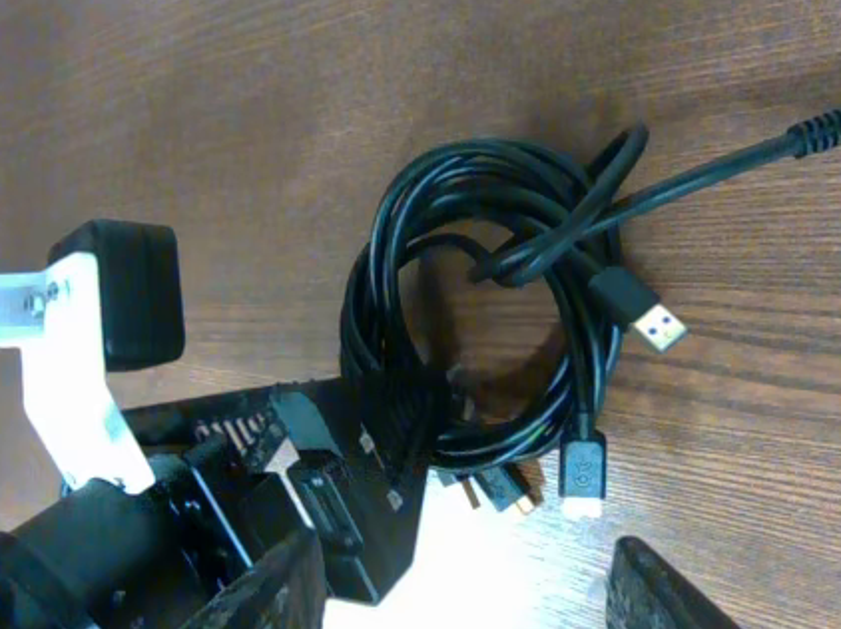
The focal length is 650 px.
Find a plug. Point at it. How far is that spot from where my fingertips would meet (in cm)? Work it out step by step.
Where the fingertips would meet: at (469, 566), depth ≈ 9.5 cm
Plug: at (628, 301), depth ≈ 20.0 cm
Forward = object depth − fingertip depth = 20.0 − 9.5 = 10.5 cm
Right of the fingertips ≈ 4.9 cm
Down from the fingertips ≈ -4.3 cm
Distance = √(forward² + right² + down²) = √(10.5² + 4.9² + (-4.3)²) = 12.4 cm
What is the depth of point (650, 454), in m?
0.223
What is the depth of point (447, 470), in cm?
23.4
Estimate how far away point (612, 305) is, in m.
0.201
